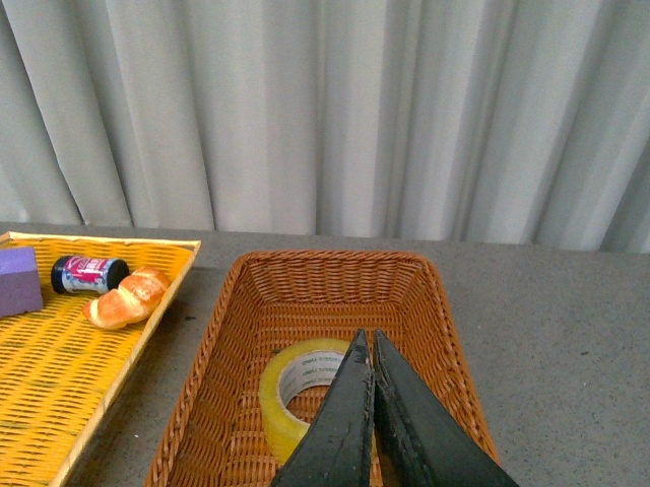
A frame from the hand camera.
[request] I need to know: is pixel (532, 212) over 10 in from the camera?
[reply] yes
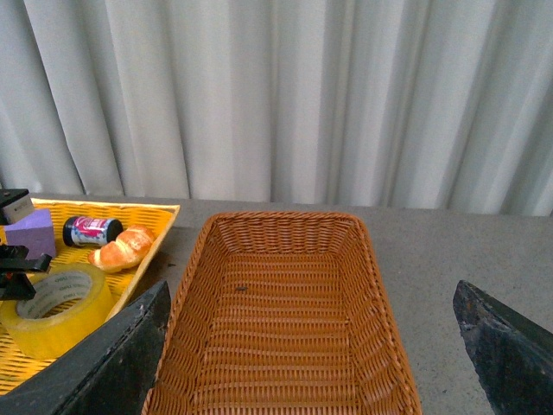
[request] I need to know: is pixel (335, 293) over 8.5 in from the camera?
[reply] yes
